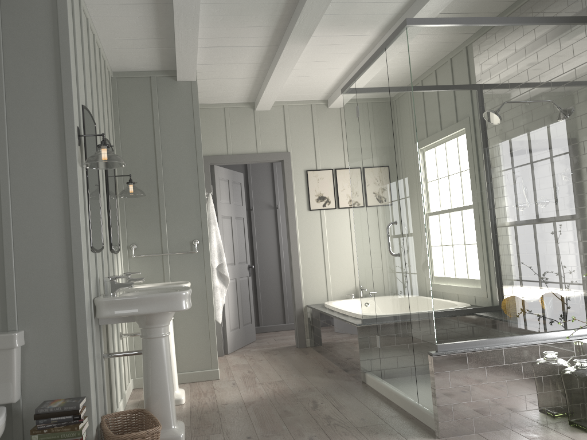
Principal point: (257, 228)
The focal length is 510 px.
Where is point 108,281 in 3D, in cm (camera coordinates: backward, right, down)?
(-308, -91, 32)

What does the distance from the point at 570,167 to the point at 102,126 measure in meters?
3.14

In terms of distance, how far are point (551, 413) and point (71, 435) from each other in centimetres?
258

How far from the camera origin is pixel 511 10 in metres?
3.79

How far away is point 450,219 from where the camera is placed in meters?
2.88

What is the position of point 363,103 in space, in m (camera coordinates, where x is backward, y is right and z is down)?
(-3.66, 0.76, -0.90)

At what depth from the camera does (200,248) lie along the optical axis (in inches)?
178

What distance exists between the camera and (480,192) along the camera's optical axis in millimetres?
2918

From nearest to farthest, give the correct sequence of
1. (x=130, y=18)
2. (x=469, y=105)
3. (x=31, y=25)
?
(x=31, y=25)
(x=469, y=105)
(x=130, y=18)

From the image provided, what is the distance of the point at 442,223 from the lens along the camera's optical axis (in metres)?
2.88

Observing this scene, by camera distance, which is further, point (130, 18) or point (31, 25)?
point (130, 18)

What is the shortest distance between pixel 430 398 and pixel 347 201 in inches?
123

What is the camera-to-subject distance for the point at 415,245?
3.00 meters

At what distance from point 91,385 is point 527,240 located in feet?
8.41

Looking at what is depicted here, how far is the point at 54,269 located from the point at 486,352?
2.39 metres

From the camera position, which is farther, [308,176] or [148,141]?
[308,176]

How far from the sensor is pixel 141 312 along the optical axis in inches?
112

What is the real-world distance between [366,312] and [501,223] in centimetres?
132

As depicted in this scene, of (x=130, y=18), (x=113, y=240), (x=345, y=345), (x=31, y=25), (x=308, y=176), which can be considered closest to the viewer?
(x=31, y=25)

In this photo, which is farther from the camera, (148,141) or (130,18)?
(148,141)

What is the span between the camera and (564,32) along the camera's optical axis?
3.06 meters

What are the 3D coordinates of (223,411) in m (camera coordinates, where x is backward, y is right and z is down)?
(-3.53, -0.24, 1.28)

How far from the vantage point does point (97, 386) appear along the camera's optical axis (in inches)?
110
